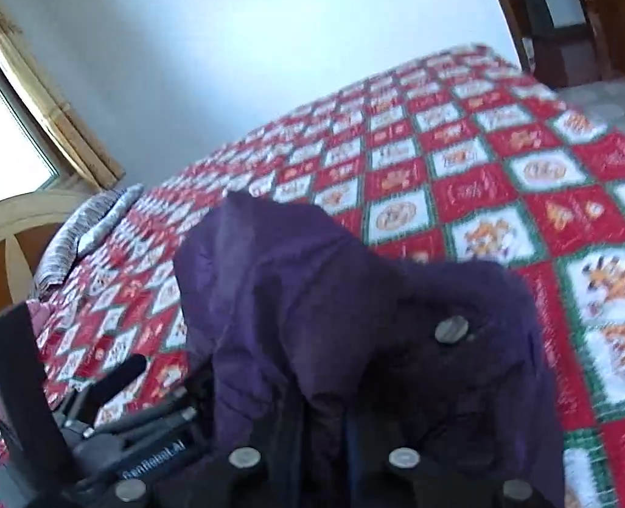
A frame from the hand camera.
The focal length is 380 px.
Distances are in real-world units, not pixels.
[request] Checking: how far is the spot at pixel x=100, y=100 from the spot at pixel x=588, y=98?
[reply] 10.2 ft
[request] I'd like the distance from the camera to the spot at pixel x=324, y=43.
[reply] 6.1 ft
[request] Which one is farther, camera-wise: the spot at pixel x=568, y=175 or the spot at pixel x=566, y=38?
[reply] the spot at pixel x=566, y=38
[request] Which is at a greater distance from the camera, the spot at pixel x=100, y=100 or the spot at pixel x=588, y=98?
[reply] the spot at pixel x=100, y=100
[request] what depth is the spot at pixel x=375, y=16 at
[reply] 5.7 ft
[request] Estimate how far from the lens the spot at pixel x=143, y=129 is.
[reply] 7.3 ft
